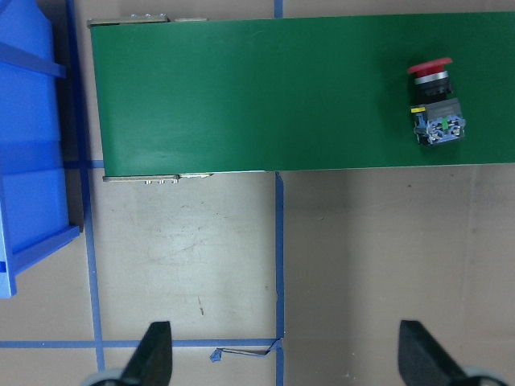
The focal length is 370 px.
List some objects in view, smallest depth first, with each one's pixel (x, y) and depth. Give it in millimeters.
red emergency stop button: [436, 66]; 361 mm
green conveyor belt: [319, 93]; 377 mm
blue plastic bin: [34, 219]; 387 mm

